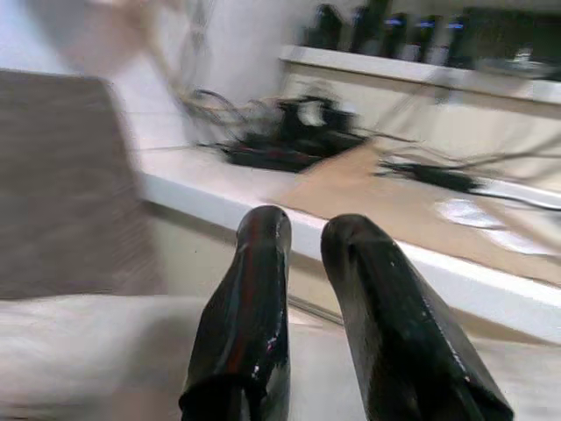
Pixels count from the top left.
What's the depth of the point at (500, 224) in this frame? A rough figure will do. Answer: 47 cm
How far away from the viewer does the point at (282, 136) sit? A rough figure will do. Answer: 74 cm
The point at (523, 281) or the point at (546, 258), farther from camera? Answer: the point at (546, 258)
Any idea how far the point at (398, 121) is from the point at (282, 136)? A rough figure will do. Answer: 28 cm
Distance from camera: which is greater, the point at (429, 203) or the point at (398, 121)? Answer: the point at (398, 121)
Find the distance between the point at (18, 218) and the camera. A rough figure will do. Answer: 31 cm
